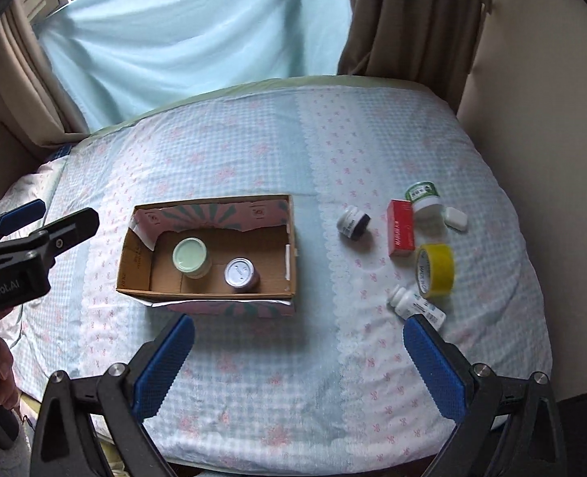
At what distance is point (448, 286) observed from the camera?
1.114ft

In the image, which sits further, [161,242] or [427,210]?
[161,242]

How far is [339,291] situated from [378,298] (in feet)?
0.234

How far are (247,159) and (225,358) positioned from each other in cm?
43.2

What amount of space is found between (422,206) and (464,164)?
0.263 metres

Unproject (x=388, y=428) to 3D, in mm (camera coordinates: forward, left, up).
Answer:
(300, -157, -315)

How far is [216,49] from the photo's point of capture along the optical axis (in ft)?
2.434

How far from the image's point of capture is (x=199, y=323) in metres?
0.411

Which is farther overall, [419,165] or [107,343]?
[419,165]

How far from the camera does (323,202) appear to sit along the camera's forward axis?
50.2cm

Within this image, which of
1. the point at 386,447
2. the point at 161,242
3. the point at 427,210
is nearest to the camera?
the point at 386,447

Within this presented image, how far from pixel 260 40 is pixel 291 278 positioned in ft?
3.057

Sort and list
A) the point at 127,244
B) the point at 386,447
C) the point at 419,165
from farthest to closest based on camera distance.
the point at 419,165
the point at 127,244
the point at 386,447

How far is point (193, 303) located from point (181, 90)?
99.6 cm

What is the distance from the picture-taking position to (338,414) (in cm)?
32.4

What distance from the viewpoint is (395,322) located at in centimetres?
38.8

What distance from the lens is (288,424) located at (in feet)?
1.047

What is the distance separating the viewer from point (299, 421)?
32.1cm

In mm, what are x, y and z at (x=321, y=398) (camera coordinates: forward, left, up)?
(339, -44, -258)

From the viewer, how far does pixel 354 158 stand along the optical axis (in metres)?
0.544

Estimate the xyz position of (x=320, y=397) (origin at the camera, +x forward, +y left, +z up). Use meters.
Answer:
(0.340, -0.042, -0.256)

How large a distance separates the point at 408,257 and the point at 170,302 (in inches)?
16.80

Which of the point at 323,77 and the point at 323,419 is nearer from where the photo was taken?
the point at 323,419
